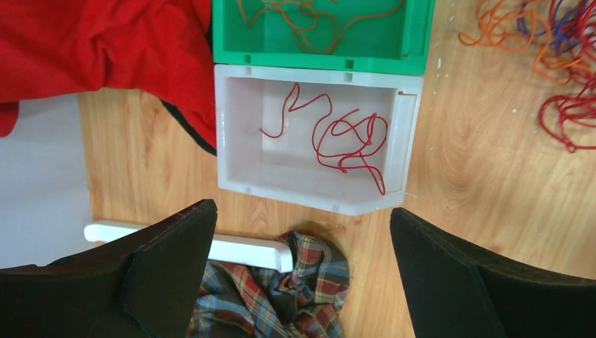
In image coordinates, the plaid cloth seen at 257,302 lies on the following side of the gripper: left.
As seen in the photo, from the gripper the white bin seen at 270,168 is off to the left.
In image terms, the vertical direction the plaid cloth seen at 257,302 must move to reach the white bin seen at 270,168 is up.
